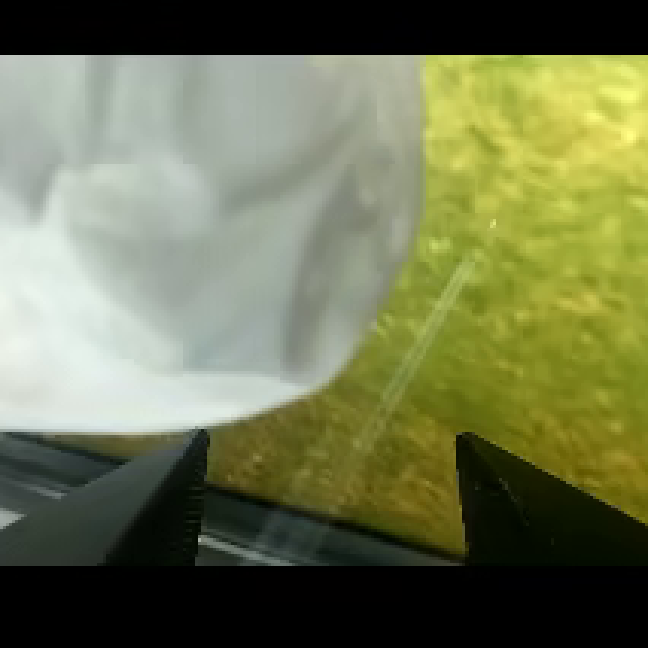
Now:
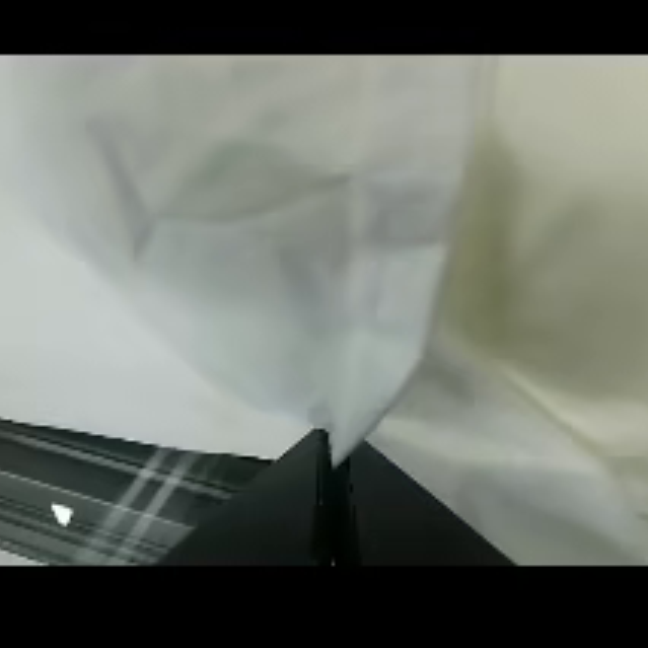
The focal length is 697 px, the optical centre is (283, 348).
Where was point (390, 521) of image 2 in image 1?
on the gripper
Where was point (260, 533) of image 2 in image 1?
on the gripper
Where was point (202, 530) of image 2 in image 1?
on the gripper
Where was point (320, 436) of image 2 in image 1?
on the gripper
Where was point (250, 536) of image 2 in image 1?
on the gripper
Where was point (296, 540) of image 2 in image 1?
on the gripper
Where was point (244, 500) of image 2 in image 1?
on the gripper
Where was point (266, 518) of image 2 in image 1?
on the gripper
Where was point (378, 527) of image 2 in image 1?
on the gripper
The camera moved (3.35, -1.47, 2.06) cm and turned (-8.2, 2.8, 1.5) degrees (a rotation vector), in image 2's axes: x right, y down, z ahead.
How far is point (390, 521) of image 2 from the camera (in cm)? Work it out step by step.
In image 1: it moves with the camera, so can't triangulate
Estimated depth ≈ 11.4 cm
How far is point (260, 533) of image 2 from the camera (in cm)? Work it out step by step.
In image 1: it moves with the camera, so can't triangulate
Estimated depth ≈ 10.8 cm
